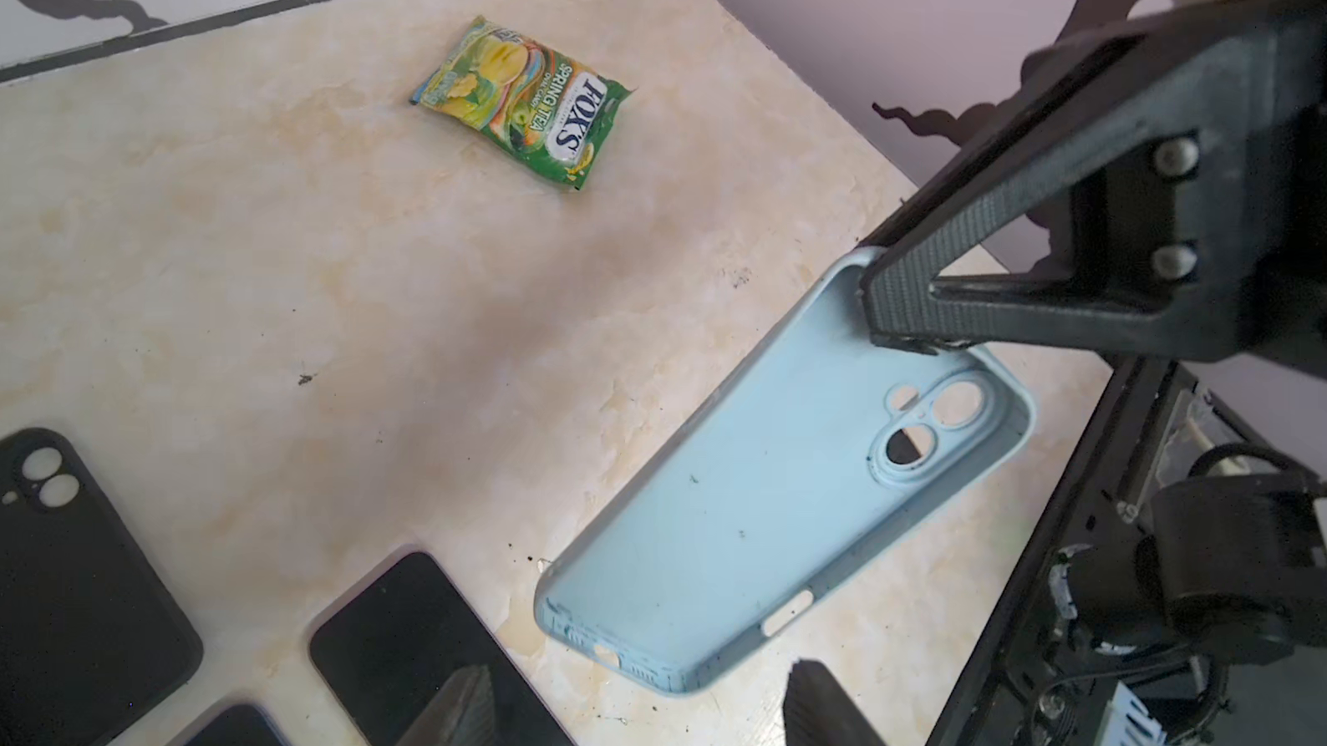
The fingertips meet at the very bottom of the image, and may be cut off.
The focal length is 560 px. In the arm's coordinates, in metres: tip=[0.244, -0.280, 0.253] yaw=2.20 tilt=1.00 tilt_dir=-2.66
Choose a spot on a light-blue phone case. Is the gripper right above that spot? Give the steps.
Light-blue phone case: pixel (763, 526)
Going straight down, the gripper lands at: (529, 714)
Error right in the picture ≈ 0.055 m
Error up in the picture ≈ 0.047 m
Picture right, in the arm's axes = (cos(yaw), sin(yaw)) = (cos(2.20), sin(2.20)) = (-0.589, 0.808)
Picture up, in the arm's axes = (-sin(yaw), cos(yaw)) = (-0.808, -0.589)
Move = error right × picture right + error up × picture up = 0.055 × (-0.589, 0.808) + 0.047 × (-0.808, -0.589) = (-0.070, 0.017) m
Goal = tip + move = (0.244, -0.280) + (-0.070, 0.017) = (0.174, -0.263) m
Distance to move = √((-0.070)² + 0.017²) = 0.072 m
Lined up (within 0.02 m)? 0.072 ≥ 0.02, so no
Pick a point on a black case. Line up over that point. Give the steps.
Black case: pixel (38, 604)
Going straight down, the gripper lands at: (529, 714)
Error right in the picture ≈ -0.234 m
Error up in the picture ≈ 0.043 m
Picture right, in the arm's axes = (cos(yaw), sin(yaw)) = (cos(2.20), sin(2.20)) = (-0.589, 0.808)
Picture up, in the arm's axes = (-sin(yaw), cos(yaw)) = (-0.808, -0.589)
Move = error right × picture right + error up × picture up = -0.234 × (-0.589, 0.808) + 0.043 × (-0.808, -0.589) = (0.103, -0.214) m
Goal = tip + move = (0.244, -0.280) + (0.103, -0.214) = (0.347, -0.494) m
Distance to move = √(0.103² + (-0.214)²) = 0.237 m
Lined up before moving (within 0.02 m)? 0.237 ≥ 0.02, so no
